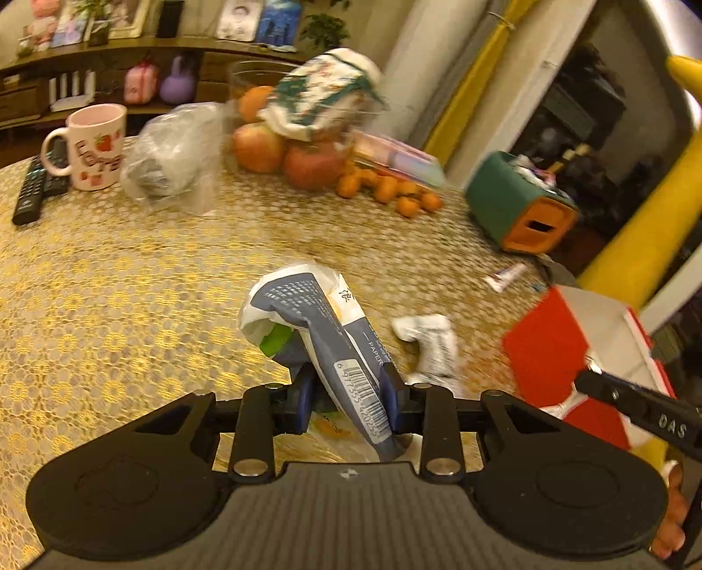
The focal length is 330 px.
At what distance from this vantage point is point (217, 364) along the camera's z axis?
25.3cm

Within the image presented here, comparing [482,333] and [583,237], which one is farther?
[583,237]

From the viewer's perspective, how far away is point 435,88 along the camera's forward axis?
138.1cm

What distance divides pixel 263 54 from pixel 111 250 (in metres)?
1.34

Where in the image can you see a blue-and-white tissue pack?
[306,324]

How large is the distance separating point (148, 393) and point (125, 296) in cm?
10.0

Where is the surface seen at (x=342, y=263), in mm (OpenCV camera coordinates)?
(-6, -34, 388)

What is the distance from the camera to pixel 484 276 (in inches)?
19.10

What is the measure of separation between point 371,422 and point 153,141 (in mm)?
363

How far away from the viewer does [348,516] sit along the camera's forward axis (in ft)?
0.15

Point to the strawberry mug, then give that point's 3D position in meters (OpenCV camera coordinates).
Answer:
(89, 146), at (-0.308, -0.174, 0.272)

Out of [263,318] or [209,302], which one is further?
[209,302]

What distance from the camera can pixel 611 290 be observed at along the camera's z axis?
1.852ft

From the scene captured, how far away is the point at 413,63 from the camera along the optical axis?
1.31 meters

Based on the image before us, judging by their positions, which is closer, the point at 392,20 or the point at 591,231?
the point at 392,20

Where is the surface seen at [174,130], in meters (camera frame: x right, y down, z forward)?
(-0.207, -0.193, 0.320)

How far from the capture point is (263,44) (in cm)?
125.9

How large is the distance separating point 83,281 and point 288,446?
249mm

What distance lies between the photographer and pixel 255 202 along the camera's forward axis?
408 millimetres
